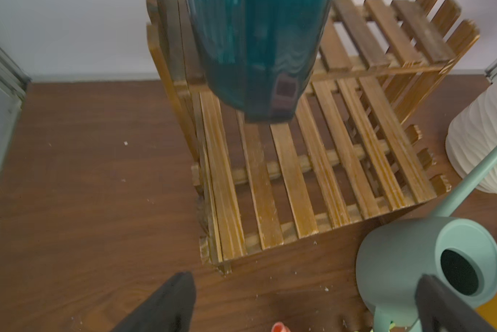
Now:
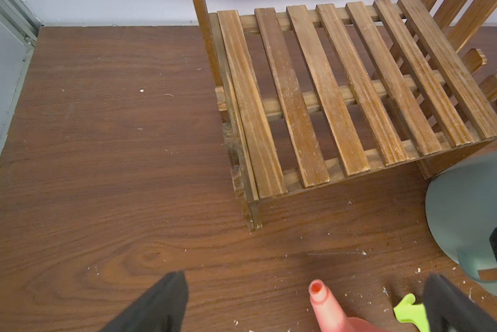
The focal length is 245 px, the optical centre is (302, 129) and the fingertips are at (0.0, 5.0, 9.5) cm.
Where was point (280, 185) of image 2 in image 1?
[241, 248]
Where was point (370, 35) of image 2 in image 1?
[328, 110]
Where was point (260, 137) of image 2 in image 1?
[227, 205]
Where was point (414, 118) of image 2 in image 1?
[359, 186]
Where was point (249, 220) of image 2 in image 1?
[222, 268]
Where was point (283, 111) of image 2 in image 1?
[249, 181]
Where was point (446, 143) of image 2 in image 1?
[385, 207]
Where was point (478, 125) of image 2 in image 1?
[413, 191]
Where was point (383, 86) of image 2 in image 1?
[336, 155]
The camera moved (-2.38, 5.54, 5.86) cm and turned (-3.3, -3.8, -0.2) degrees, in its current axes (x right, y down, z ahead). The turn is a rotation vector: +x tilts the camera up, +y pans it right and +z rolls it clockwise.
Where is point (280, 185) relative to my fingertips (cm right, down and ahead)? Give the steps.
Same point in image 1: (241, 248)
Lens distortion: small, but non-square pixels can throw off triangulation
Estimated depth ≈ 20.7 cm
Right of the camera ≈ -1.8 cm
Down from the camera ≈ 4.4 cm
Offset = (right, down, depth) − fingertips = (-1.8, 4.4, 20.7) − (0.0, 5.0, 9.5) = (-1.8, -0.6, 11.2) cm
Between the fingers? no
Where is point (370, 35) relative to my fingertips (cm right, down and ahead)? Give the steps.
Same point in image 1: (328, 110)
Lens distortion: small, but non-square pixels can throw off triangulation
Estimated depth ≈ 29.2 cm
Right of the camera ≈ 8.1 cm
Down from the camera ≈ -10.4 cm
Offset = (right, down, depth) − fingertips = (8.1, -10.4, 29.2) − (0.0, 5.0, 9.5) = (8.1, -15.4, 19.7) cm
Between the fingers? no
